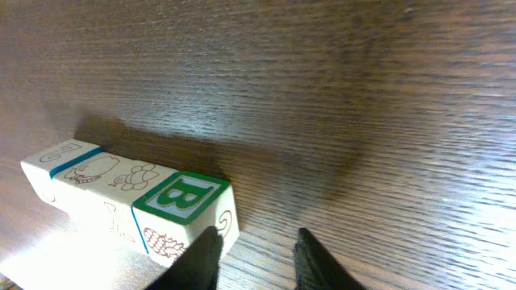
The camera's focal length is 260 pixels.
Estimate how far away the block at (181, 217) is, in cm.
10.7
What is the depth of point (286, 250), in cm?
11.6
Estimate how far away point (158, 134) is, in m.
0.125
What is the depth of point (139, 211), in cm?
10.3
